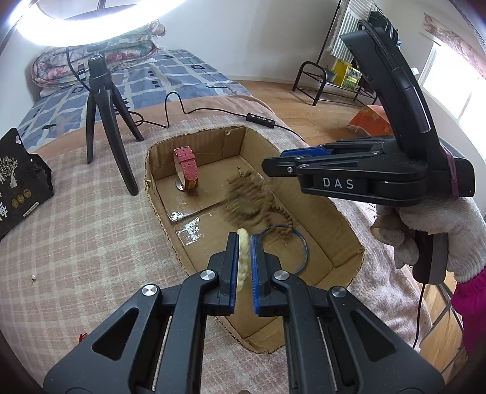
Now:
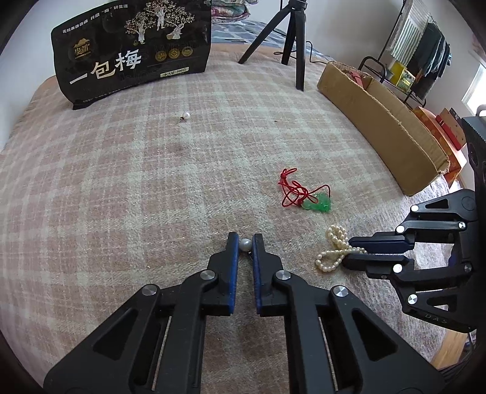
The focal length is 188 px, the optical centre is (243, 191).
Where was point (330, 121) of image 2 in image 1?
[139, 253]
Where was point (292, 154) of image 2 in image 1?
[88, 316]
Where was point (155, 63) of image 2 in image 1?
[15, 209]
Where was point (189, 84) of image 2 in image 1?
[38, 227]
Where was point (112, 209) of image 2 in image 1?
out of view
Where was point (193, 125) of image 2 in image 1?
[38, 286]
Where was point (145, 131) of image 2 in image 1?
[22, 289]
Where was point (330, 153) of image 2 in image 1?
hidden
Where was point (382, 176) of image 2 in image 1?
hidden
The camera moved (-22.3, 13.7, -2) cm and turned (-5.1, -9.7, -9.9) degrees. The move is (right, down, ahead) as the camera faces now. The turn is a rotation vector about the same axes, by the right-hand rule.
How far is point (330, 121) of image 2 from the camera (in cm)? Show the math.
Same point in image 1: (139, 253)
Lens distortion: too large to triangulate
Depth by eye ≈ 23.3 cm
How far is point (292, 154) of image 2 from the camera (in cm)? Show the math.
Same point in image 1: (88, 316)
Lens distortion: too large to triangulate
Depth by eye ≈ 17.9 cm
